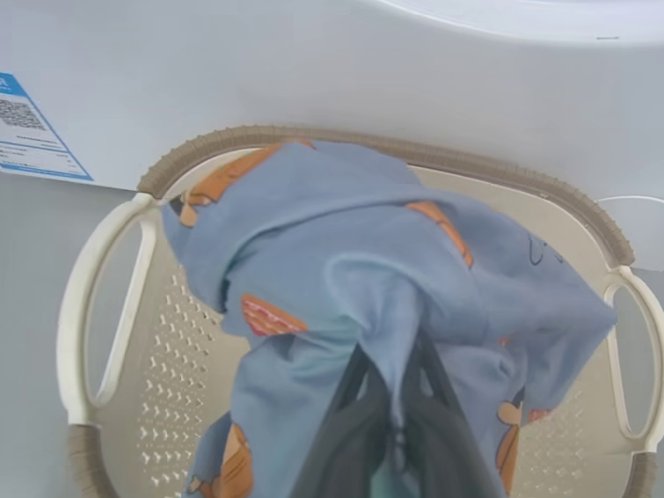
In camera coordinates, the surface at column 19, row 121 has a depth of 12 inches.
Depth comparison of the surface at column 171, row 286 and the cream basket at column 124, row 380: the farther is the surface at column 171, row 286.
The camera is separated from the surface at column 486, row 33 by 8 inches.
